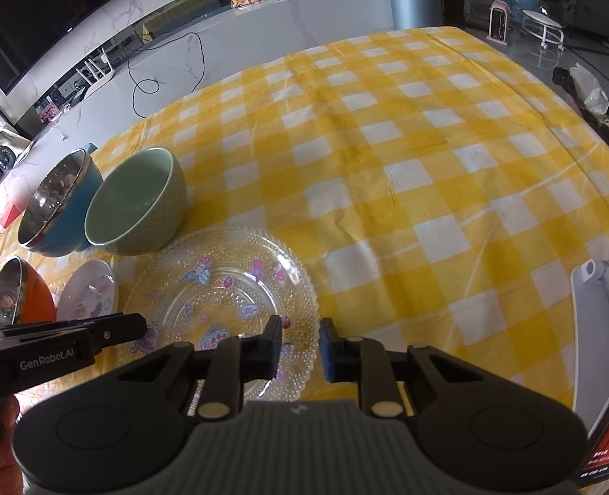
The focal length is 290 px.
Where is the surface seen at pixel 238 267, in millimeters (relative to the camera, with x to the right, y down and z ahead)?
(-46, 14, 206)

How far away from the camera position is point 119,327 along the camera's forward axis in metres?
0.161

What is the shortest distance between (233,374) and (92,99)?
64.99 inches

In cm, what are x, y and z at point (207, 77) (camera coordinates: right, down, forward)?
(-46.6, -82.9, 121.3)

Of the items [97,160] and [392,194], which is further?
[97,160]

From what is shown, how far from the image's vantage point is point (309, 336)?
0.549ft

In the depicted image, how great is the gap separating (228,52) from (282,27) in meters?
0.277

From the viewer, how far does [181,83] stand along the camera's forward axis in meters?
1.192

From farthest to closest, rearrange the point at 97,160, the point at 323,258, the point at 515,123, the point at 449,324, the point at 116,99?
the point at 116,99
the point at 97,160
the point at 515,123
the point at 323,258
the point at 449,324

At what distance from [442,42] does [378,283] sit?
0.383 m

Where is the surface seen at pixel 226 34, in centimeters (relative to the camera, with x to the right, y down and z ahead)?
(-35.0, -97.6, 106.0)

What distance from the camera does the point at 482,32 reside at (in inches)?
43.10

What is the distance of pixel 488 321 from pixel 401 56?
333mm

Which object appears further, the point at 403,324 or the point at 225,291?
the point at 225,291

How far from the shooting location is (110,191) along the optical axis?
8.96 inches

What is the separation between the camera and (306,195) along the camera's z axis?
22.4 centimetres

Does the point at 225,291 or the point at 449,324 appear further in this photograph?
the point at 225,291

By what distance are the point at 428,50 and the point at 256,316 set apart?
38.8cm

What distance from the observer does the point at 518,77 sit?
251 millimetres

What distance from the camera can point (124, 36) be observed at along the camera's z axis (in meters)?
1.055

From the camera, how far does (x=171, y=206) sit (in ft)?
0.659

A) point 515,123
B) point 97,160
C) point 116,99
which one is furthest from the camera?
point 116,99

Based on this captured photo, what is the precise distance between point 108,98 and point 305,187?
149.0 cm
